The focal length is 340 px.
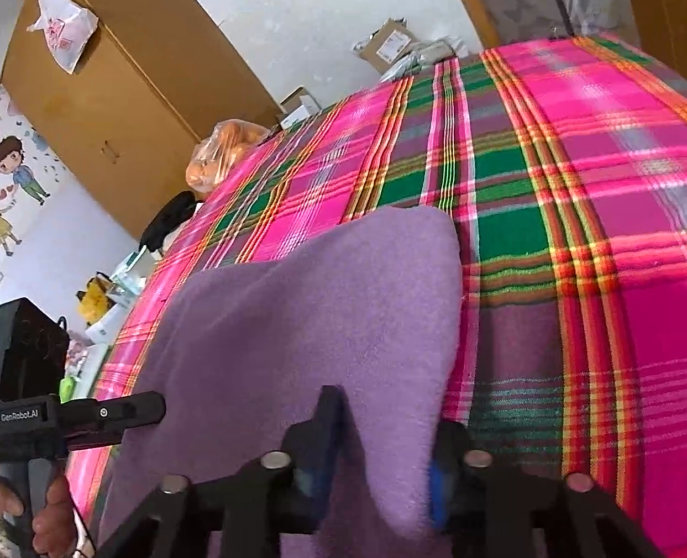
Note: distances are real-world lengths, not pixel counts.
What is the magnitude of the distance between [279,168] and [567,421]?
0.46m

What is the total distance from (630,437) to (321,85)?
1.61 metres

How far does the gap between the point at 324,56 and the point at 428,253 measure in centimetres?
146.4

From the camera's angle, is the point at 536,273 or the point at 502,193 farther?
the point at 502,193

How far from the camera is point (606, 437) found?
7.9cm

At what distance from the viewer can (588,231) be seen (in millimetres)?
135

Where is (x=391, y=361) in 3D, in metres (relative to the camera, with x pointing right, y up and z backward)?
(0.018, -0.031, -0.126)

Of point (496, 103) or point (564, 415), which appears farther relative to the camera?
point (496, 103)

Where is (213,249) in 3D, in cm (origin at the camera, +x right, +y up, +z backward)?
(-16.4, 3.9, -40.6)

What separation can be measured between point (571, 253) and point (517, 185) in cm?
6.7

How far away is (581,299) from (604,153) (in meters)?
0.12

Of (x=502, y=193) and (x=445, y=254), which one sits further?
(x=502, y=193)

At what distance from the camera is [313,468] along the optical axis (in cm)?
7.7

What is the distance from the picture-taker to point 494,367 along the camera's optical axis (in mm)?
123

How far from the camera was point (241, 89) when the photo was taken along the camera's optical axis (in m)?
1.27

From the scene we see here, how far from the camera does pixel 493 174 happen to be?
0.20 metres

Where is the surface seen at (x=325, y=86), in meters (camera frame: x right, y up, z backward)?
(-0.100, 0.878, -1.367)

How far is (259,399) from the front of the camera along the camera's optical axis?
14.9 cm

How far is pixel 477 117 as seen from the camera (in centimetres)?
26.9

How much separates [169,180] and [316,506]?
1.42 metres

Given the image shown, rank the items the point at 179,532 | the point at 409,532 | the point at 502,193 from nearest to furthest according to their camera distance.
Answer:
the point at 179,532 < the point at 409,532 < the point at 502,193

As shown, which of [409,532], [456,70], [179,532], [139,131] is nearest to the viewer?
[179,532]

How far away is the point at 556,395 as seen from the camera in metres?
0.10
